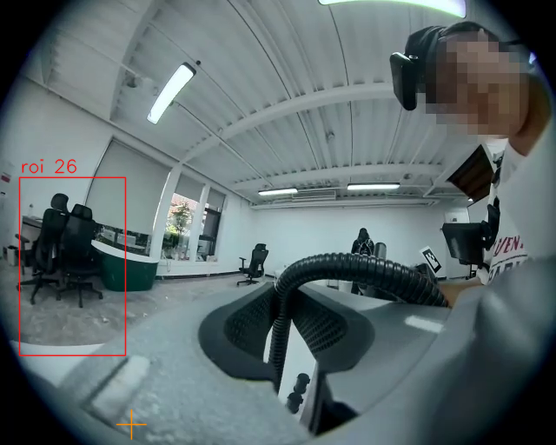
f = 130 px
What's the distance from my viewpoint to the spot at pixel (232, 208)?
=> Around 4.22 meters.
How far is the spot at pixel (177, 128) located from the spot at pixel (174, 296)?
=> ~2.97 meters
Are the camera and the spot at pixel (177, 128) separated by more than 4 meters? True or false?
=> false
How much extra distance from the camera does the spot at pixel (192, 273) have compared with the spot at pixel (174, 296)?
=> 1.15 meters behind.
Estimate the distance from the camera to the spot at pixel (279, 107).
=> Roughly 1.33 meters.
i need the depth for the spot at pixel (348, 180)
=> Maybe 2.99 meters.
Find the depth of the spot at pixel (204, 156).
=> It's 2.60 meters away.
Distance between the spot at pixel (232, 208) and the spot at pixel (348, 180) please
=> Approximately 3.59 meters.
